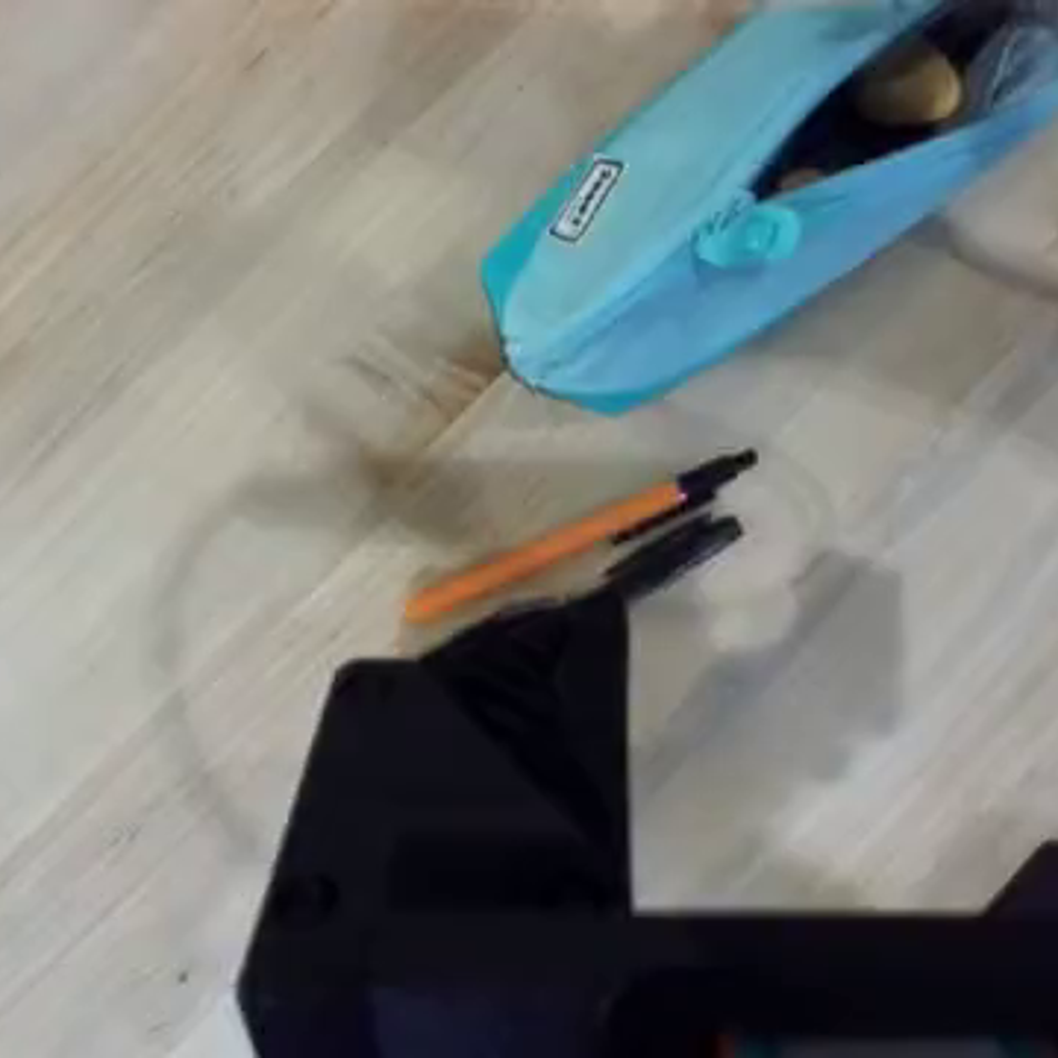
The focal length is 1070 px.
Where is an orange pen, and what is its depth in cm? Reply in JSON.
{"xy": [553, 551], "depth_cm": 40.4}
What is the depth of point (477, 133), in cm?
41.0
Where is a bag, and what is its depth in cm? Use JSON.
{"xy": [671, 251], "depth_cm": 32.3}
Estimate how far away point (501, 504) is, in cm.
40.8
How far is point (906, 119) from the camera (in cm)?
40.3
